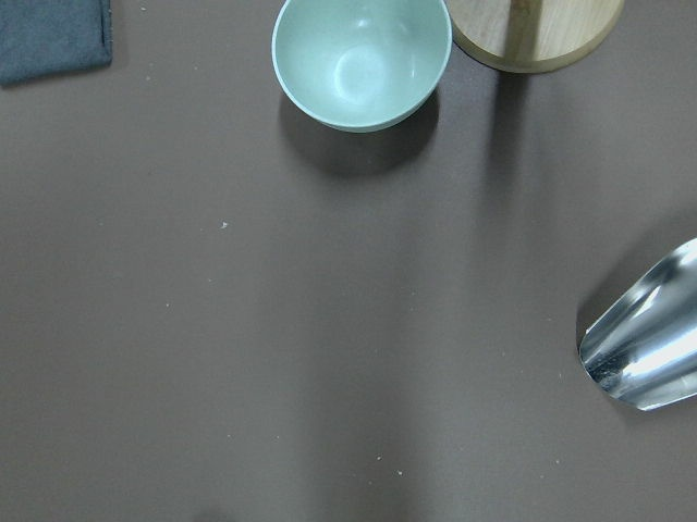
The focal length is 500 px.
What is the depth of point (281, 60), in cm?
38.5
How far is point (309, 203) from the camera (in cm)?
42.3
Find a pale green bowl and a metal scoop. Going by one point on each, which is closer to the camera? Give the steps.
Pale green bowl: at (359, 64), depth ~ 42.2 cm
Metal scoop: at (637, 350), depth ~ 36.5 cm
Depths: 36.5 < 42.2
Closer: metal scoop
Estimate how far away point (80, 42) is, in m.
0.458
